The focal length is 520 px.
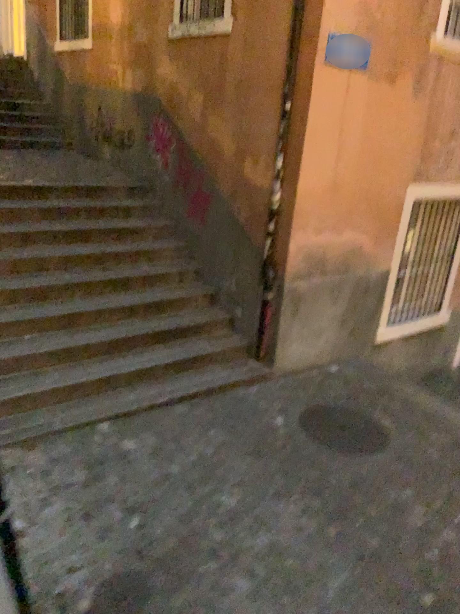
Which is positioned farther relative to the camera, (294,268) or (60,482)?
(294,268)

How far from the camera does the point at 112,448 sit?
11.7 ft

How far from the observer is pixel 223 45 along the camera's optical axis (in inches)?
187

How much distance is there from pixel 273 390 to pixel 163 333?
115cm

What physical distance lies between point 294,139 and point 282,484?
2645 mm

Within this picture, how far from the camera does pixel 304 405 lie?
14.3ft

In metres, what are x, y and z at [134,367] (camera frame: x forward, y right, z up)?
(4.30, -0.79, -0.55)

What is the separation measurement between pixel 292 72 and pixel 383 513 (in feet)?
10.8

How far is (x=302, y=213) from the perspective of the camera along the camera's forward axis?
4473mm

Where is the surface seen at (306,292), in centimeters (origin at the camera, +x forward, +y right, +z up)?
(486, 73, 7)

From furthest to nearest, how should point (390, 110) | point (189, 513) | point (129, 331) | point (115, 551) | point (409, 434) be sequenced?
point (390, 110) > point (129, 331) > point (409, 434) > point (189, 513) > point (115, 551)

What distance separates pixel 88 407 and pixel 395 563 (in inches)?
92.5

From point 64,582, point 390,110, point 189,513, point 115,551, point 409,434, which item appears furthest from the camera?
point 390,110

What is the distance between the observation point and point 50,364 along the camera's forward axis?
411 cm

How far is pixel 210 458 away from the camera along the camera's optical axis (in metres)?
3.56

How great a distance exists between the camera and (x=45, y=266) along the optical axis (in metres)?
4.88

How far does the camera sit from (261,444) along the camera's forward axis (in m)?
3.79

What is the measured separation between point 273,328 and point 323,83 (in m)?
2.15

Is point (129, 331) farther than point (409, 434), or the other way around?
point (129, 331)

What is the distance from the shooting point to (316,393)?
4.57 meters

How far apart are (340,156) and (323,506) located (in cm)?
289

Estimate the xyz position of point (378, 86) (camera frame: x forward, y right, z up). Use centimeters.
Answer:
(461, 134, 191)

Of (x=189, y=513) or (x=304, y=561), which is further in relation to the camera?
(x=189, y=513)
